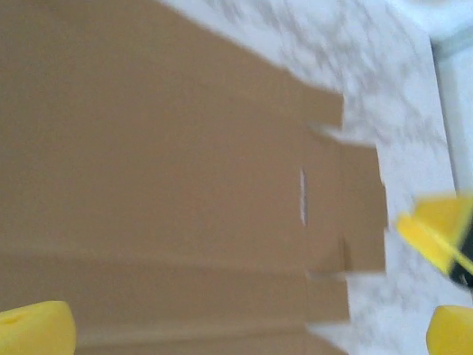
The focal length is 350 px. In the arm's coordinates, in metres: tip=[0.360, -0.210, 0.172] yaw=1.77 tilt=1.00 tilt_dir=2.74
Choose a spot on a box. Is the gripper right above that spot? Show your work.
Box: at (153, 186)
Where the gripper would land: (79, 308)
Gap right in the image ≈ 0.041 m
Gap up in the image ≈ 0.088 m
Image right, in the arm's axes = (cos(yaw), sin(yaw)) = (cos(1.77), sin(1.77)) = (-0.198, 0.980)
Image up, in the arm's axes = (-sin(yaw), cos(yaw)) = (-0.980, -0.198)
Move = gap right · image right + gap up · image up = 0.041 · (-0.198, 0.980) + 0.088 · (-0.980, -0.198) = (-0.094, 0.023) m
New position = tip + move = (0.360, -0.210) + (-0.094, 0.023) = (0.266, -0.187) m
Distance to move = √((-0.094)² + 0.023²) = 0.097 m
Lined up (within 0.02 m)? 0.097 ≥ 0.02, so no
